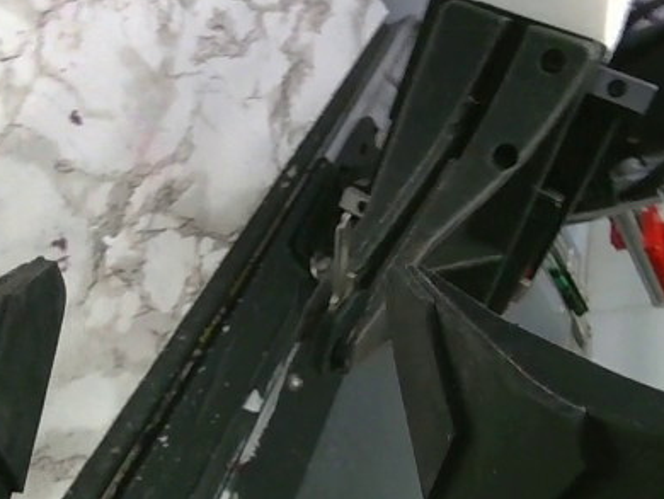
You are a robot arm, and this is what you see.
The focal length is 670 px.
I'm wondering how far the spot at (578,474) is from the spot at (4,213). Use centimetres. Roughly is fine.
33 cm.
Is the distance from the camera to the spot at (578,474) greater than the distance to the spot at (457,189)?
Nope.
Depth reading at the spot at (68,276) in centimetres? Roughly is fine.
36 cm.
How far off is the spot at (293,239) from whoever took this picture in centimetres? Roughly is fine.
53 cm.
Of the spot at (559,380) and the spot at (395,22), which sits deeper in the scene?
The spot at (395,22).
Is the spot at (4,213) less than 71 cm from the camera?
Yep.
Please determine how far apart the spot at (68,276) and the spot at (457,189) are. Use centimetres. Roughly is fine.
24 cm.
